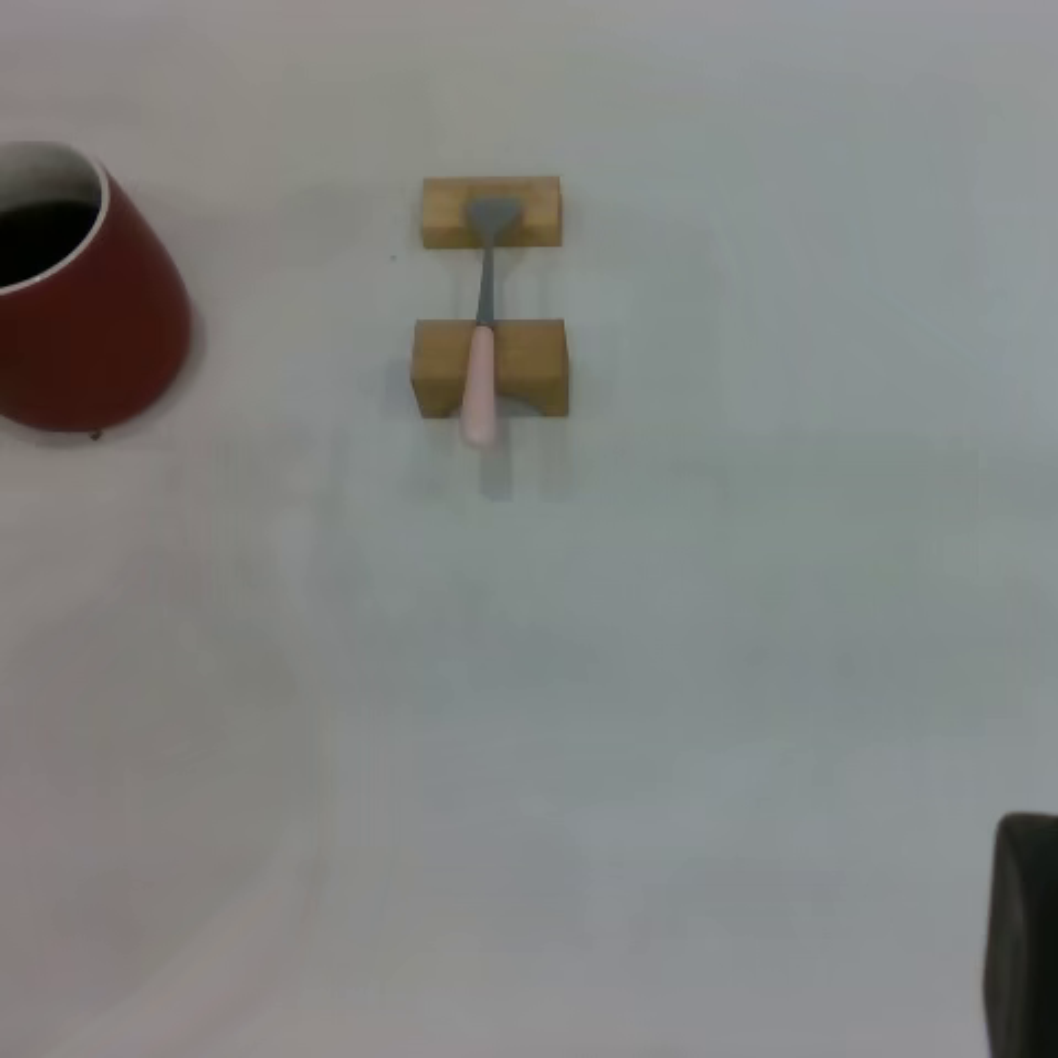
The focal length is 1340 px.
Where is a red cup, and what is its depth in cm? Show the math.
Location: (95, 329)
Edge pixels: (95, 162), (95, 428)
Apparent span = 428 - 162 = 266 px
Actual span ≈ 11.1 cm
Depth = focal length × actual span / apparent span = 1340 × 11.1 / 266 = 55.9 cm
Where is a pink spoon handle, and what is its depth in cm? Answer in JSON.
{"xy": [477, 406], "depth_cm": 54.8}
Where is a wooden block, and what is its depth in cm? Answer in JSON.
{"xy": [448, 197], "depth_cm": 64.3}
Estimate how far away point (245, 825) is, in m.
0.501
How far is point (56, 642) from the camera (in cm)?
53.4
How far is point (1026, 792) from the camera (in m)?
0.518
